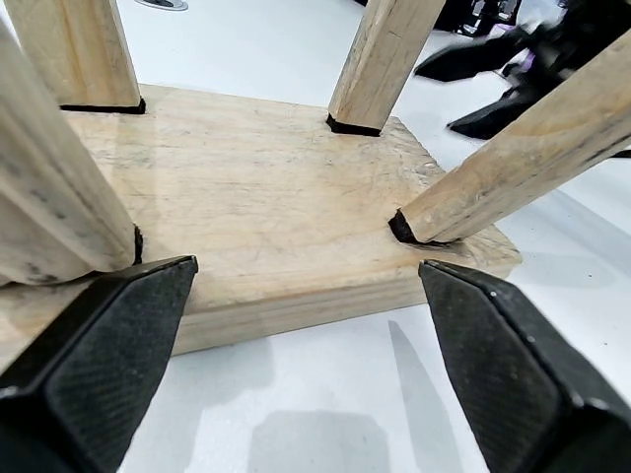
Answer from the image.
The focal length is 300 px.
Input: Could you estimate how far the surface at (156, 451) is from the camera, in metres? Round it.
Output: 0.09 m
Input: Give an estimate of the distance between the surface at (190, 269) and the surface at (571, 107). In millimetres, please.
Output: 120 mm
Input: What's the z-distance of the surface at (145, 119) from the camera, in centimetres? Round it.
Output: 14 cm
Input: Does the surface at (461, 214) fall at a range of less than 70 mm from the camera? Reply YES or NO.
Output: NO
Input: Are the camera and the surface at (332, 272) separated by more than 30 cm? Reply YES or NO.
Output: NO
